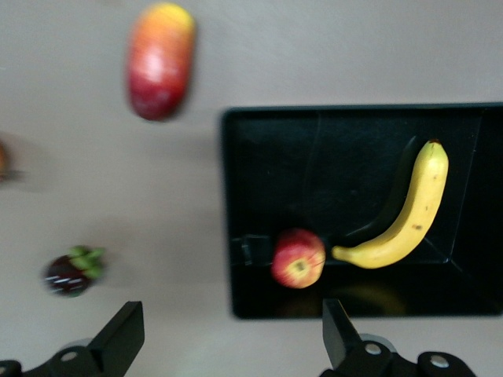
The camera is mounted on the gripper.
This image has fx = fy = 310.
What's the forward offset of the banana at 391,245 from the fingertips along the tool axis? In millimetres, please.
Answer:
226 millimetres
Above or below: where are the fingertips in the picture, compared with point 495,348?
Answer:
above
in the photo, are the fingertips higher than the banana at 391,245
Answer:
no
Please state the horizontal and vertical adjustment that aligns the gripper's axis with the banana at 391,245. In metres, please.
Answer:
right 0.19 metres / down 0.03 metres
